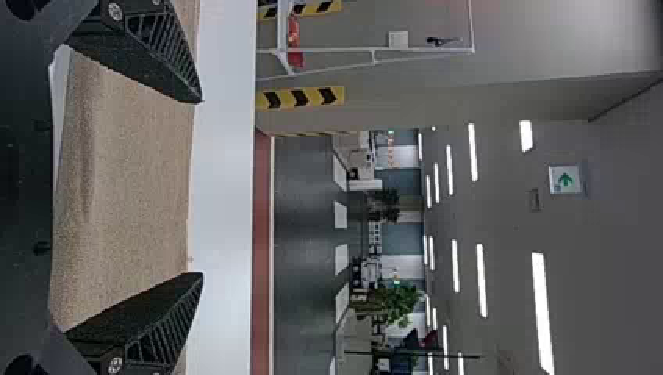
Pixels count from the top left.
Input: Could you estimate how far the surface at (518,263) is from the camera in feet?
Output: Somewhere near 14.5 ft.
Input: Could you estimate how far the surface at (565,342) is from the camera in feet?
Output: Somewhere near 10.6 ft.
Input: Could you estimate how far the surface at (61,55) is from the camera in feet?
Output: Somewhere near 0.9 ft.
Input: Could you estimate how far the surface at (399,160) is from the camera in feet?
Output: Somewhere near 31.0 ft.
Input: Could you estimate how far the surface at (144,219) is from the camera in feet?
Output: Somewhere near 1.1 ft.
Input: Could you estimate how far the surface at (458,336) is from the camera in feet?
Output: Somewhere near 26.9 ft.
